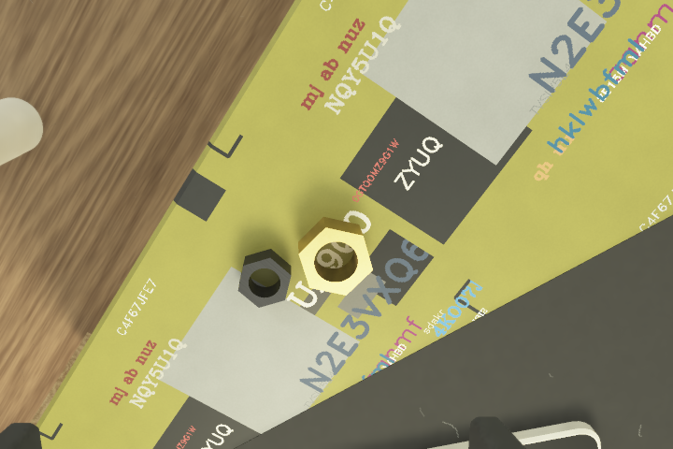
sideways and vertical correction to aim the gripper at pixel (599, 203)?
right: 13.1 cm, up: 2.7 cm
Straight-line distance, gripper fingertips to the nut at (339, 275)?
11.4 cm
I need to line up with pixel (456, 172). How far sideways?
right: 7.3 cm
